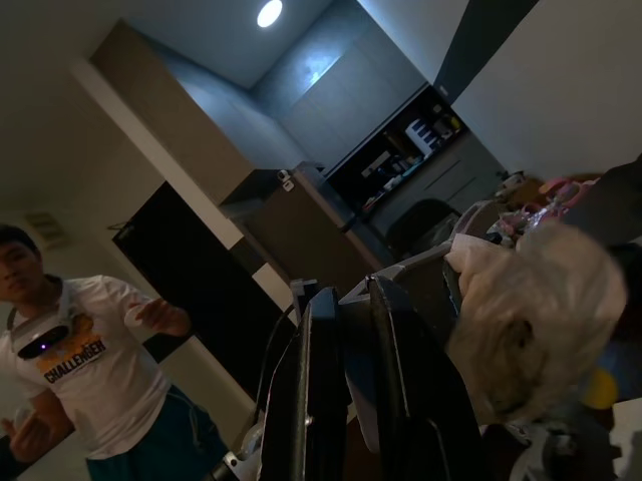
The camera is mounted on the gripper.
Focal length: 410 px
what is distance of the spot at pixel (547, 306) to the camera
10.7 centimetres
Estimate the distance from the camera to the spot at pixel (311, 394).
7.1 centimetres
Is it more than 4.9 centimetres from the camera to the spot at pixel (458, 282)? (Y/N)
Y
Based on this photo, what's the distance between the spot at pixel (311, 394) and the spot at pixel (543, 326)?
6.9 centimetres
